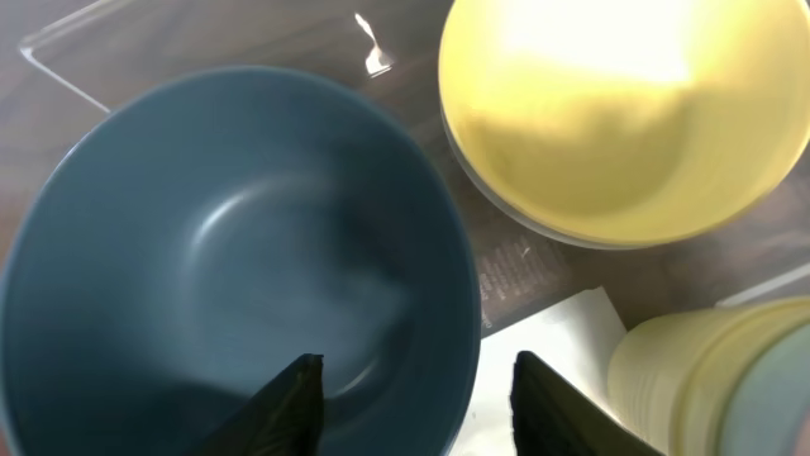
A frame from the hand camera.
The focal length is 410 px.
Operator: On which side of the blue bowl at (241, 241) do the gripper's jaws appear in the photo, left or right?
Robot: right
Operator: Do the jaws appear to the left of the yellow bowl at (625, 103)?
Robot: yes
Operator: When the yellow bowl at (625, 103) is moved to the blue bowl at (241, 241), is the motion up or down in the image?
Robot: down
